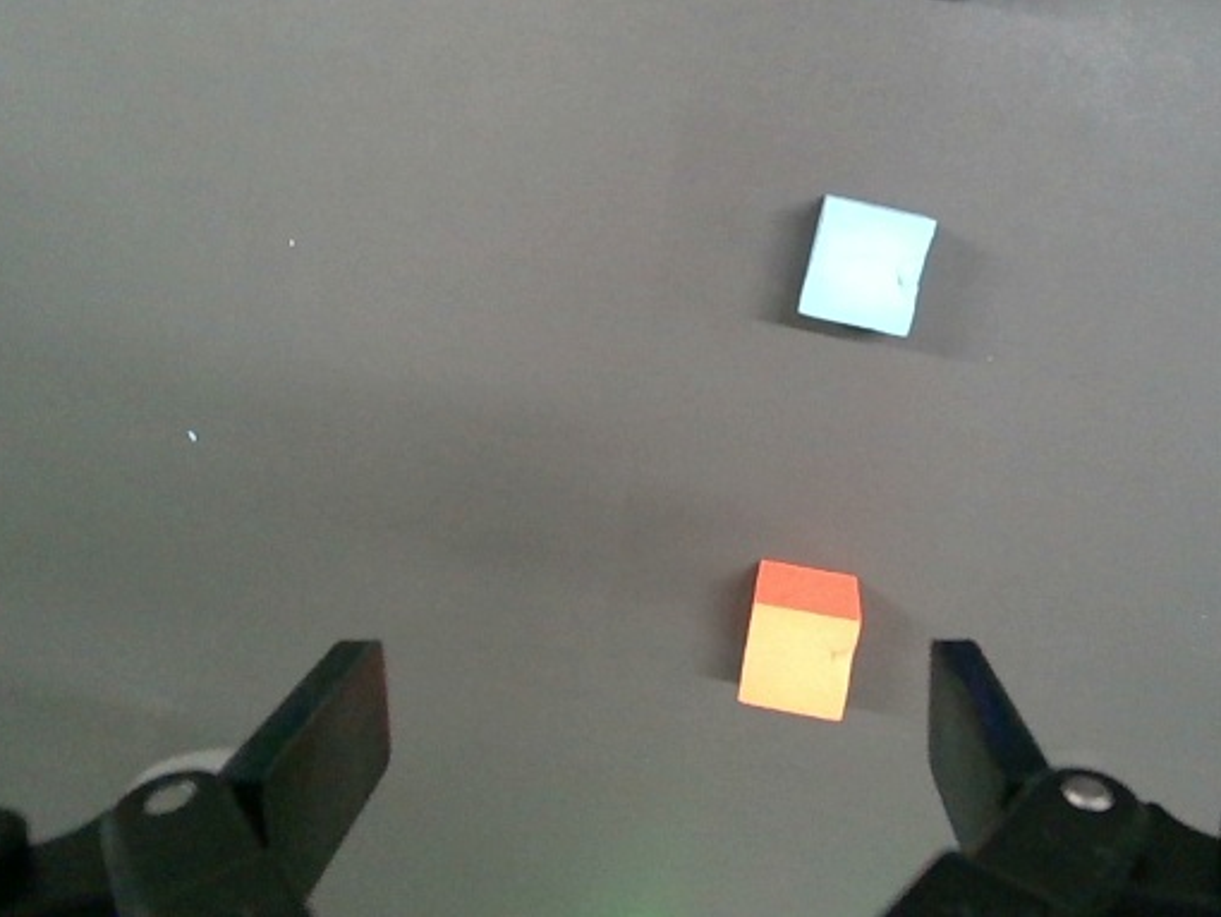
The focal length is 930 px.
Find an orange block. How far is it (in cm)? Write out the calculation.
Position in the image: (803, 630)
Endpoints: (789, 712), (815, 571)
Size in pixels = sqrt((815 - 789)**2 + (712 - 571)**2) = 143 px
Actual size ~ 8.1 cm
Depth = focal length * actual size / size in pixels = 930 * 8.1 / 143 = 52.7 cm
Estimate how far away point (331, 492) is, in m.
0.601
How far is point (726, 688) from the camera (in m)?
0.590
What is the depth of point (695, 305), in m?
0.552
